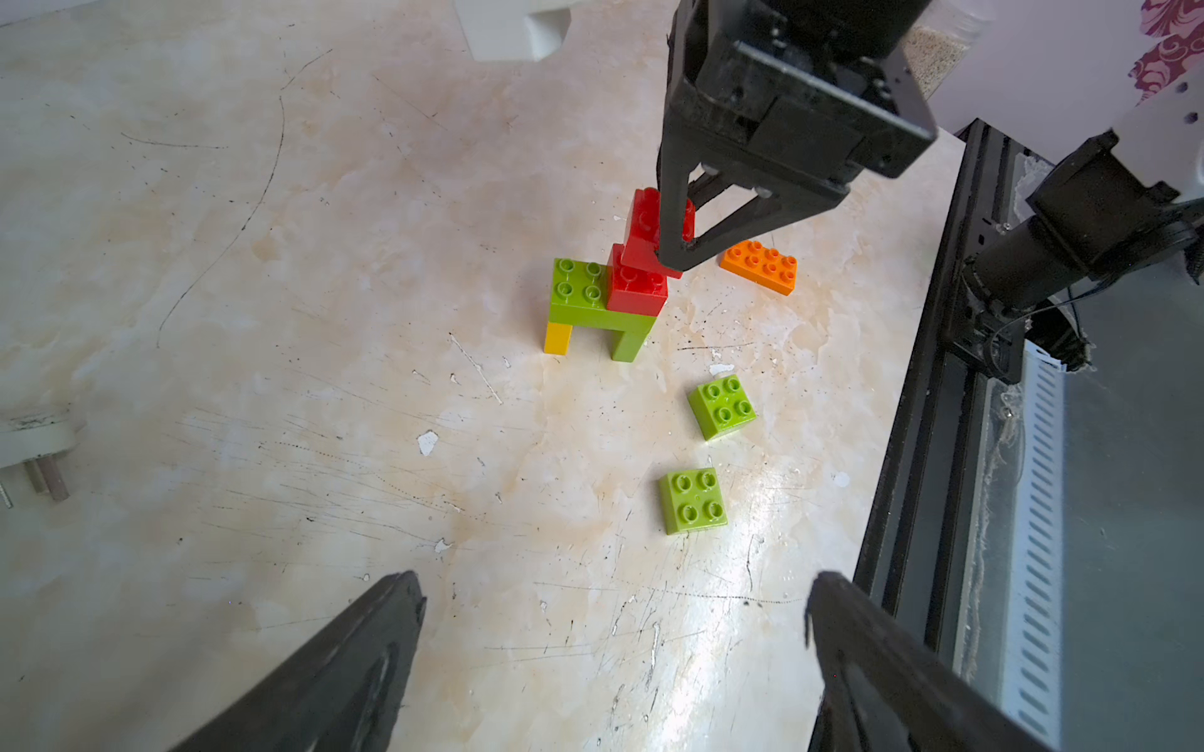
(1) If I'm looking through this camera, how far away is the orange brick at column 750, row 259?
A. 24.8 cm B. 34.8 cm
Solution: B.
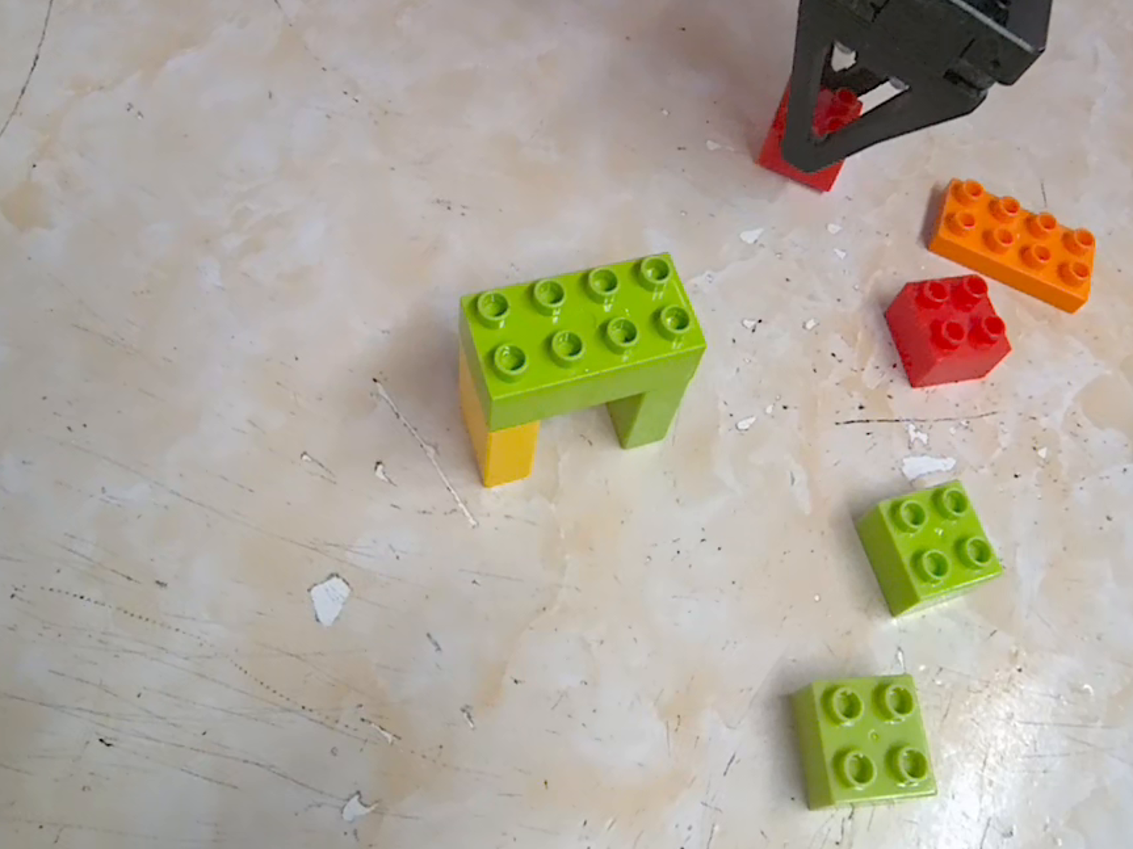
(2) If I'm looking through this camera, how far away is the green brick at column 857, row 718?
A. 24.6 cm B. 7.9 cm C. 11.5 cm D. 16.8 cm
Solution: A.
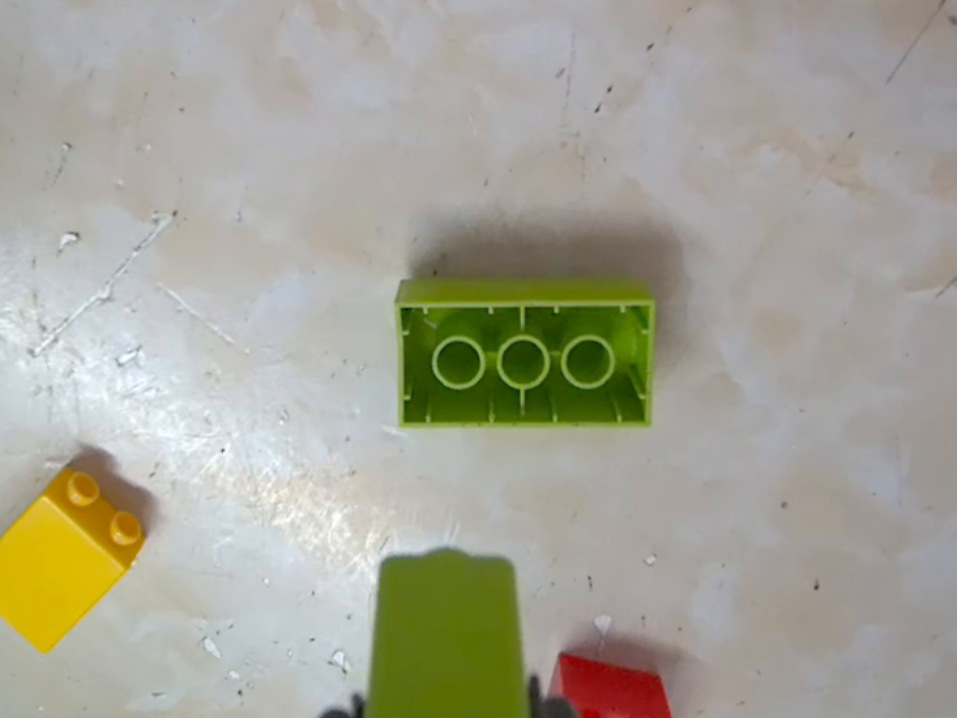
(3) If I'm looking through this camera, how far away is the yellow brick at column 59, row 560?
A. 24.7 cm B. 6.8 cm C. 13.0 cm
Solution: A.
